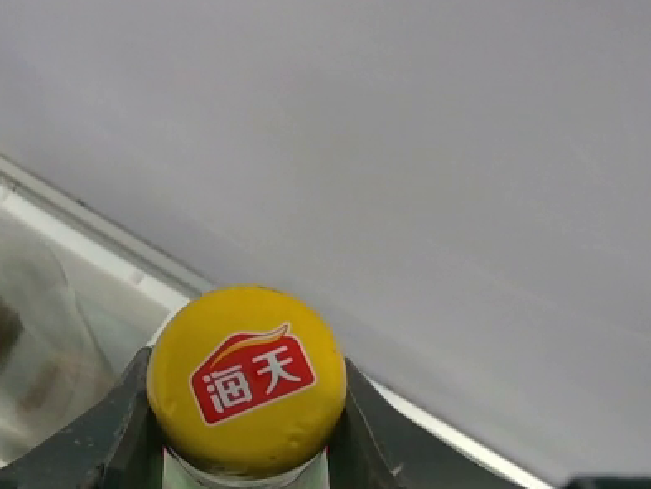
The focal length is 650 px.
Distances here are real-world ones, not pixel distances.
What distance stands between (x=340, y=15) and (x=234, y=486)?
163 millimetres

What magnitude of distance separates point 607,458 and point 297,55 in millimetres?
274

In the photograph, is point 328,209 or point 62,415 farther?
point 328,209

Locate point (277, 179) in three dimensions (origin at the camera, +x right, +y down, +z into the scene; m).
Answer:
(-0.023, -0.031, 0.314)

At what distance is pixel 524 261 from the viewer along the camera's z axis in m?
0.27

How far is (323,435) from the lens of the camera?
10.1 centimetres

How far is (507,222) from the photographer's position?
0.26 meters

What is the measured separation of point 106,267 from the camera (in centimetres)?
32.0

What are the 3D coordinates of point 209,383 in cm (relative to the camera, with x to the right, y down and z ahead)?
(-1.8, 2.2, 10.1)

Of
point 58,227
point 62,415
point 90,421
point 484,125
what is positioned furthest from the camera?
point 58,227

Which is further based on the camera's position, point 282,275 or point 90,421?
point 282,275

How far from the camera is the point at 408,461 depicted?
8.4 centimetres

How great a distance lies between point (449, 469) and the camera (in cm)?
8.2

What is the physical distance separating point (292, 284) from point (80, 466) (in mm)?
312

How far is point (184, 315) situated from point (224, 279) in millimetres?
330

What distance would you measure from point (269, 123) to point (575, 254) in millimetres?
134

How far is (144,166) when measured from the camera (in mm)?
372

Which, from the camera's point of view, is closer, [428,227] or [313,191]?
[428,227]

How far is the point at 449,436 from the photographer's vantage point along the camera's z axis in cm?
42.6

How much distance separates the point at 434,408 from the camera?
16.61 inches

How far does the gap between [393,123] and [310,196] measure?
0.07 m

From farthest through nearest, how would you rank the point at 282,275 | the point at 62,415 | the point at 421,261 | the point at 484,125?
the point at 282,275 → the point at 421,261 → the point at 62,415 → the point at 484,125

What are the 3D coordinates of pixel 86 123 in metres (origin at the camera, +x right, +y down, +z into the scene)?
(-0.138, -0.070, 0.368)
